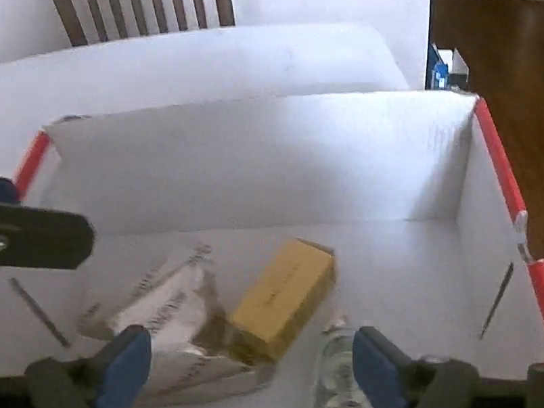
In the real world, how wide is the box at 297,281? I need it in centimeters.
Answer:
3.9 centimeters
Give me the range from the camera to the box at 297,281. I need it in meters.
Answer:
0.295 meters
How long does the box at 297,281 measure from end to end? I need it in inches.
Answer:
3.0 inches
